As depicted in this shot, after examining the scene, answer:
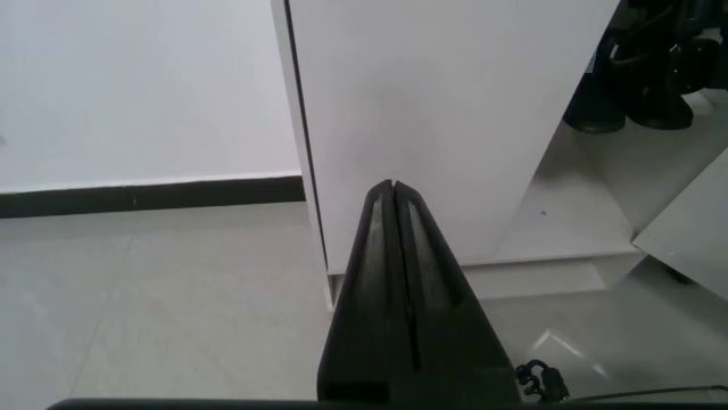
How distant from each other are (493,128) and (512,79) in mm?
38

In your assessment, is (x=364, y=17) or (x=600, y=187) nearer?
(x=364, y=17)

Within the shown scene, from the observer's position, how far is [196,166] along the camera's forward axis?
0.52m

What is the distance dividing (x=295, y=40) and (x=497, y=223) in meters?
0.25

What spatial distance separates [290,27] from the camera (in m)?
0.20

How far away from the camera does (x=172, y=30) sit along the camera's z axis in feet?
1.28

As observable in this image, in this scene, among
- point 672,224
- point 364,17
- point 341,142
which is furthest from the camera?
point 672,224

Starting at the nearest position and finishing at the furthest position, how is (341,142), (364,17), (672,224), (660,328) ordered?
(364,17), (341,142), (672,224), (660,328)

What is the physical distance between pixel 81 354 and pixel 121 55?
14.16 inches

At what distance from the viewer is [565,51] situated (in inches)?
8.86

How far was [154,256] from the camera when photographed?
20.76 inches

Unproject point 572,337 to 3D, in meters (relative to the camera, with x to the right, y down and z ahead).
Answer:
(0.276, 0.165, 0.475)

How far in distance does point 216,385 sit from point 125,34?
402 millimetres

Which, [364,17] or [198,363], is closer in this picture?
[364,17]

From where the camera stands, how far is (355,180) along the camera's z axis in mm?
293

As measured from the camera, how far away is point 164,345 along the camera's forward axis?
1.502 feet

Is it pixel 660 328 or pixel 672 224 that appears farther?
pixel 660 328

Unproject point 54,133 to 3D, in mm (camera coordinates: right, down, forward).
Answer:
(-390, -98, 468)

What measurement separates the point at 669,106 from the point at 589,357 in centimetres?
32.9

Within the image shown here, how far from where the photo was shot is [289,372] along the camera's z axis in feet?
1.45

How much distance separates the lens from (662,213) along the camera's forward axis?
0.39 m

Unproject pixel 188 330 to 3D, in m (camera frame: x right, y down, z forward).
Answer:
(-0.219, 0.153, 0.468)

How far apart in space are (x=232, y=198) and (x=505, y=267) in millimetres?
410
